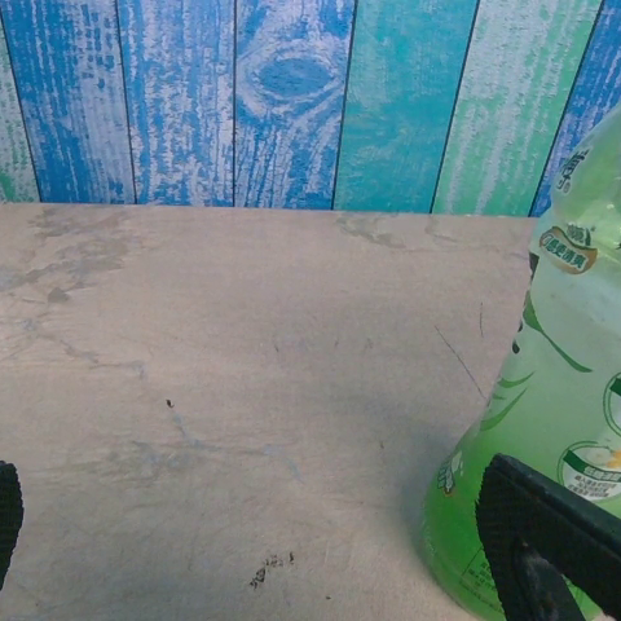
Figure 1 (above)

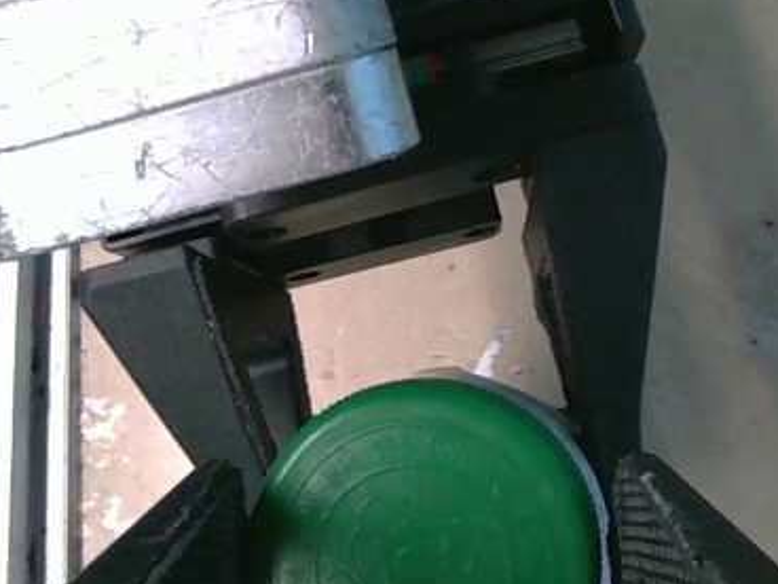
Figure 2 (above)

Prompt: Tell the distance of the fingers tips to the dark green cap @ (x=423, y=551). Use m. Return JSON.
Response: {"estimate_m": 0.006}

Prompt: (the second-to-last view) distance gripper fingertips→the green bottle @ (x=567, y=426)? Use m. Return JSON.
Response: {"estimate_m": 0.089}

